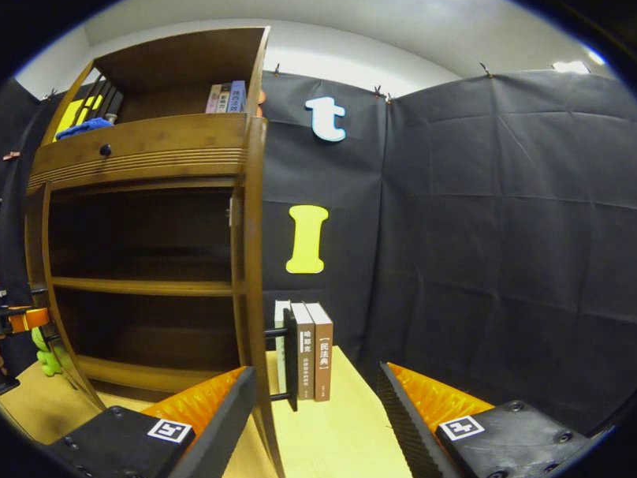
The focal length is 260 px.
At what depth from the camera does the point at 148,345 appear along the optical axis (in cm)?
60.9

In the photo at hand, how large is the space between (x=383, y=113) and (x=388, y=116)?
1.34 inches

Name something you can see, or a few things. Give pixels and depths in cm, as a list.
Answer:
- pale wooden floor (329, 447): 38.4 cm

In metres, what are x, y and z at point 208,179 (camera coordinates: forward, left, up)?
(0.427, 0.203, 0.128)

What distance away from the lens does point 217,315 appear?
79.2cm

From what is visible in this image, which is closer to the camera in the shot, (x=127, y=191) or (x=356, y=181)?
(x=127, y=191)

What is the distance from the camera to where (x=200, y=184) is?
428mm

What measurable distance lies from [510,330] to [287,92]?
58.58 inches

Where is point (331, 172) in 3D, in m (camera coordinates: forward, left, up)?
(1.152, -0.061, 0.357)

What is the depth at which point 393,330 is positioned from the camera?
1.127 metres

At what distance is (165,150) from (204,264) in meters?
0.422

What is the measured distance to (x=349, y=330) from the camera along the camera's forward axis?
1.251 m

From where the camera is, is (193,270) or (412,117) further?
(412,117)

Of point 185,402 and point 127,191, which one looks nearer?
point 185,402

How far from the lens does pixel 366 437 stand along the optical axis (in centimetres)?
41.2

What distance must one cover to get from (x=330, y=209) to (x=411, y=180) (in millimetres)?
413

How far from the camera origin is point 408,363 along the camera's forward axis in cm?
101.7

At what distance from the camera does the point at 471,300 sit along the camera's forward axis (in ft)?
2.610
